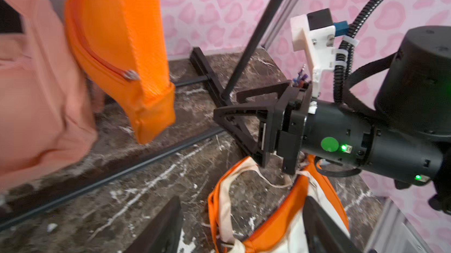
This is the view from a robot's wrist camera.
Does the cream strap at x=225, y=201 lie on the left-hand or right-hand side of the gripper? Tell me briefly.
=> To grasp the cream strap at x=225, y=201, the jaws have to slide left.
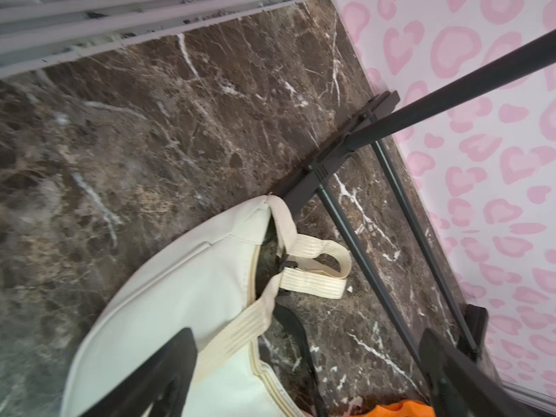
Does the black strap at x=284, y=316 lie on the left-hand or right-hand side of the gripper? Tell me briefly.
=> To grasp the black strap at x=284, y=316, the jaws have to slide left.
